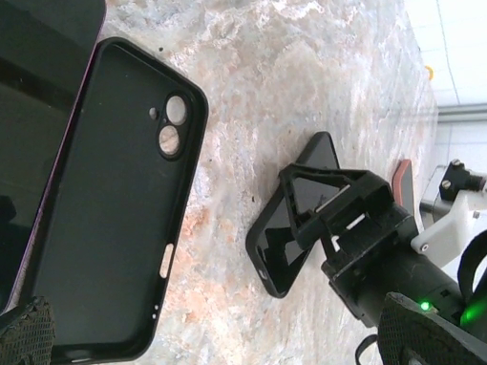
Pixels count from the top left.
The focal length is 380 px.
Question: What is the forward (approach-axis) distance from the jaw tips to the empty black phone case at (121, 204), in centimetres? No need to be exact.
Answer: 9

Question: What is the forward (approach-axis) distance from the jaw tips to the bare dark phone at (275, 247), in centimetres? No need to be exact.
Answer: 17

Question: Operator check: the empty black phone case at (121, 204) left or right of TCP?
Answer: left

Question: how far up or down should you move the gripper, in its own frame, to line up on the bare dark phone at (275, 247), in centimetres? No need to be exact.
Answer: down 10

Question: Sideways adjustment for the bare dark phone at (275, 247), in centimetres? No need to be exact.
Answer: right 5

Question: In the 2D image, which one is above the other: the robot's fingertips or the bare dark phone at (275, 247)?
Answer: the bare dark phone at (275, 247)

